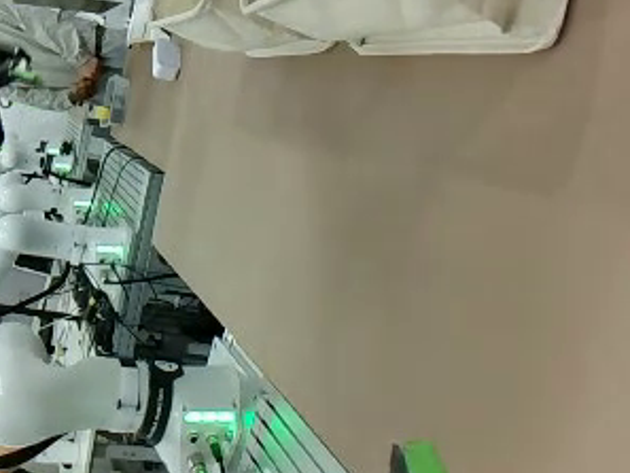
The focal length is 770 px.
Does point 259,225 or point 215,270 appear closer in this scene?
point 259,225

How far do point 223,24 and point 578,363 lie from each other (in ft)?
1.56

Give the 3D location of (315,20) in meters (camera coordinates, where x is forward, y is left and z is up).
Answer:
(0.561, -0.003, 0.160)

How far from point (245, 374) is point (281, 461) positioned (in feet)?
0.57

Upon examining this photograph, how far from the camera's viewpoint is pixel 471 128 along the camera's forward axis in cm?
50.9

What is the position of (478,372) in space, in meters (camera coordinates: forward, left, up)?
(0.461, -0.101, -0.081)

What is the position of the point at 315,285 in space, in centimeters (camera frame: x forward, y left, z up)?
(68.2, 0.0, -4.3)

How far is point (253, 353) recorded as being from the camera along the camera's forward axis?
2.555ft

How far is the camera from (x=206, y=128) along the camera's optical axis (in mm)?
1070

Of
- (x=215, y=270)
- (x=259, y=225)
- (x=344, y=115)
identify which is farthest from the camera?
(x=215, y=270)

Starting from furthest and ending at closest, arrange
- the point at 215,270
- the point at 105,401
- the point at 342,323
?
the point at 105,401 > the point at 215,270 > the point at 342,323

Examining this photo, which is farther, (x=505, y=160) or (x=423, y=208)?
(x=423, y=208)

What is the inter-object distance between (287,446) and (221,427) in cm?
15.5

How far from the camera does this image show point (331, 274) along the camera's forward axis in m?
0.66

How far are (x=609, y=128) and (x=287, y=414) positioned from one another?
69.3 cm

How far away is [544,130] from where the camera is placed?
1.451ft

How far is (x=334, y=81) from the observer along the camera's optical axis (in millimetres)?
719

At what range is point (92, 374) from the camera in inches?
41.37

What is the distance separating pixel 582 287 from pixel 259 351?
42.8 cm

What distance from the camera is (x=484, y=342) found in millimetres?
461

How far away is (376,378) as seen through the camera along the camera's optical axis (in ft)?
1.84

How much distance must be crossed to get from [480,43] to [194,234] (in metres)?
0.62

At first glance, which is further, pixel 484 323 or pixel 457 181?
pixel 457 181
